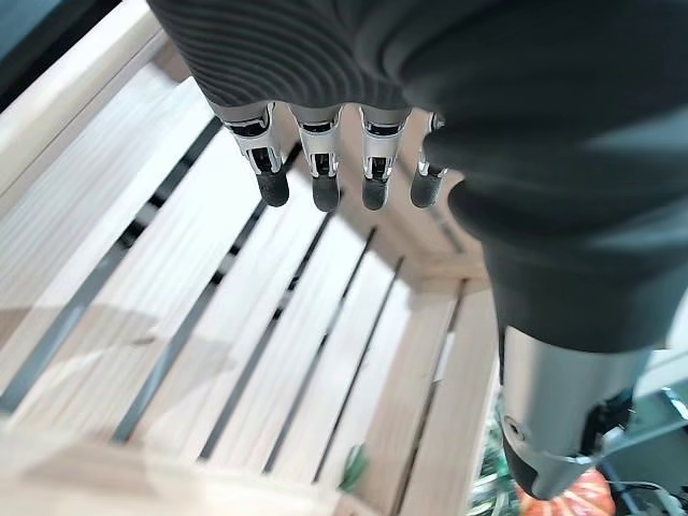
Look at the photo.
* **the point at <56, 456> distance from lens:** 21.4 centimeters.
* **the point at <254, 396> vs the point at <108, 229> nearer:** The point at <108, 229>.
* **the point at <286, 255> camera distance:** 38.8 centimeters.
* **nearer of the point at <574, 421> and the point at <148, 427>:** The point at <574, 421>.
* **3D dist the point at <117, 400> to the point at <286, 255>:** 20.6 centimeters.
* **the point at <117, 400> observed depth:** 27.6 centimeters.
